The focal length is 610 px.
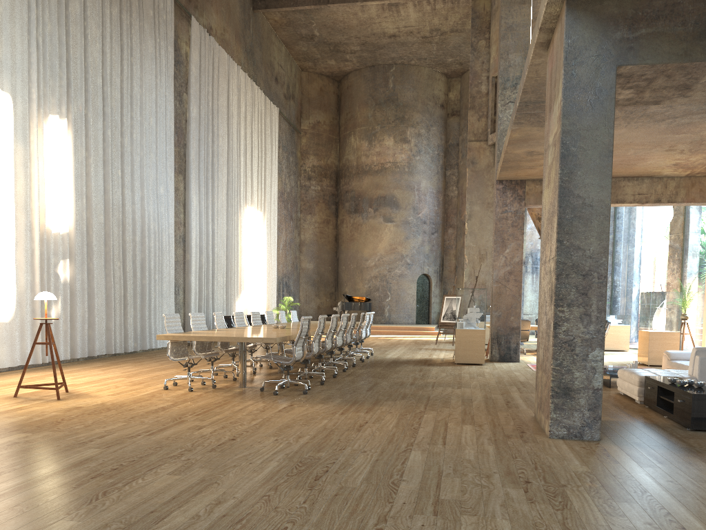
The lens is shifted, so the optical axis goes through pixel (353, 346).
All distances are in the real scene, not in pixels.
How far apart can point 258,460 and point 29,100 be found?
8.82 m

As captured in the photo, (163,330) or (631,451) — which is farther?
(163,330)

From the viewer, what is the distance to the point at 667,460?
4.76m

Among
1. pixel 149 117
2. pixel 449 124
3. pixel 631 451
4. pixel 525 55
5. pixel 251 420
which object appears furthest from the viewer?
pixel 449 124

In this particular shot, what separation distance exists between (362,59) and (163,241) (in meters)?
15.5

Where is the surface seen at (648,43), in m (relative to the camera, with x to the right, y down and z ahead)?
(2.51, -2.58, 5.14)

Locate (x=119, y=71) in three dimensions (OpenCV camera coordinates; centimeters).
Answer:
(-486, -573, 1261)

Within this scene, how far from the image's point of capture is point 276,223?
23.5 m

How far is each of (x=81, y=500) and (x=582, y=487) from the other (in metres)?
3.16

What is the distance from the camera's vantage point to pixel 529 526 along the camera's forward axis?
129 inches

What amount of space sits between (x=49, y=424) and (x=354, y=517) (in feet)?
12.3

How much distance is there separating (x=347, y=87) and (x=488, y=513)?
1066 inches

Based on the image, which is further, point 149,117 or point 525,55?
point 149,117

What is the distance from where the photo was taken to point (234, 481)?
4.03 meters

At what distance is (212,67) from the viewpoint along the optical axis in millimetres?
17294

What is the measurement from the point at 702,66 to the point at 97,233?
10.6 metres

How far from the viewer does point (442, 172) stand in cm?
2759

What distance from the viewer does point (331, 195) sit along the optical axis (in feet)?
93.0

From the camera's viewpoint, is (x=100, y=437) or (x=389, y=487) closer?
(x=389, y=487)

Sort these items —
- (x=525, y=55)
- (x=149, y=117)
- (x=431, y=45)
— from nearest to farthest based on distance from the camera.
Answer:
1. (x=525, y=55)
2. (x=149, y=117)
3. (x=431, y=45)

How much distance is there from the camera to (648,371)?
311 inches

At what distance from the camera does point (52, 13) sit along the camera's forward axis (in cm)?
1058

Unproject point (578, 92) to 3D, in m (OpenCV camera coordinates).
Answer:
(1.96, -2.21, 5.27)
